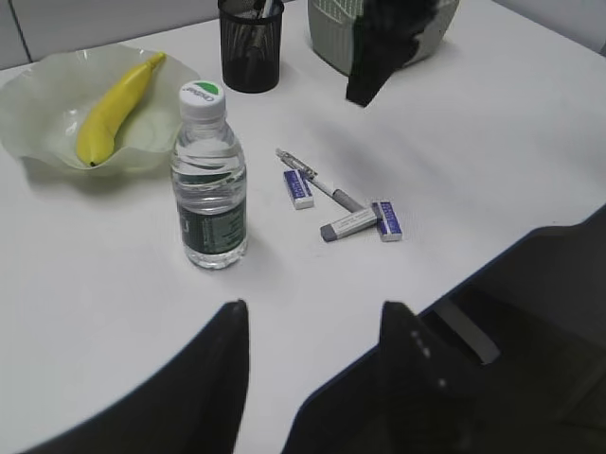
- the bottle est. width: 0.056 m.
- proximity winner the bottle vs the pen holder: The bottle.
